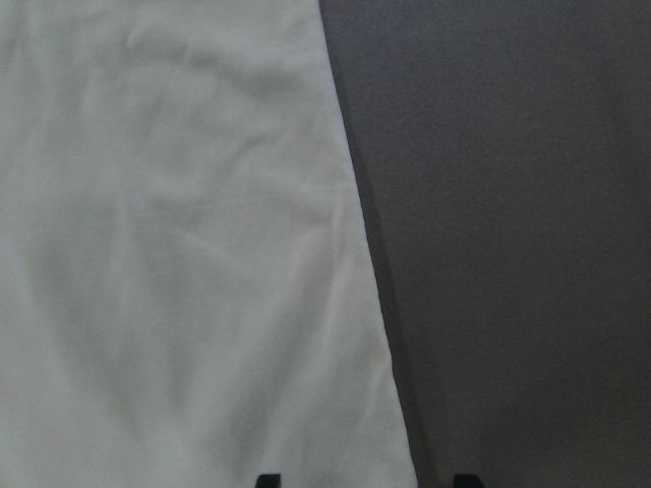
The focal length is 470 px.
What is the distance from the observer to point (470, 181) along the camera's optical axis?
15.8 centimetres

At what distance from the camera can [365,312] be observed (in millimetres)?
157

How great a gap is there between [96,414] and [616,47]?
0.214 m

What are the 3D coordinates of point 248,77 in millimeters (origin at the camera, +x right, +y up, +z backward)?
(-27, 57, -161)

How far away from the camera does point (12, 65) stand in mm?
163

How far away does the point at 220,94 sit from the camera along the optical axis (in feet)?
0.530

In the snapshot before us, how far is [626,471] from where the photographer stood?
152 mm

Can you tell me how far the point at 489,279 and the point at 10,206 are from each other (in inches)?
6.49

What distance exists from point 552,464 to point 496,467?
0.060 feet

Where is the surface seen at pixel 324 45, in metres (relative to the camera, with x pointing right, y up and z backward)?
(-0.001, 0.068, -0.161)

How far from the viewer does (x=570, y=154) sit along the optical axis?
157mm

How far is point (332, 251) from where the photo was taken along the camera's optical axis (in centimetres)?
15.8

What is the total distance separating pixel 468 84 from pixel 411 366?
0.317ft

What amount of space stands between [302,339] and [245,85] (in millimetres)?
88

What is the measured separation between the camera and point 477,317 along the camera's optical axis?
6.15 inches

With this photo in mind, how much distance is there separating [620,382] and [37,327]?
0.641 feet

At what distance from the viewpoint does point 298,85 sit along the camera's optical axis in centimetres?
16.1

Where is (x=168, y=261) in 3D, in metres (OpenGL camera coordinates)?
(-0.053, -0.007, -0.159)
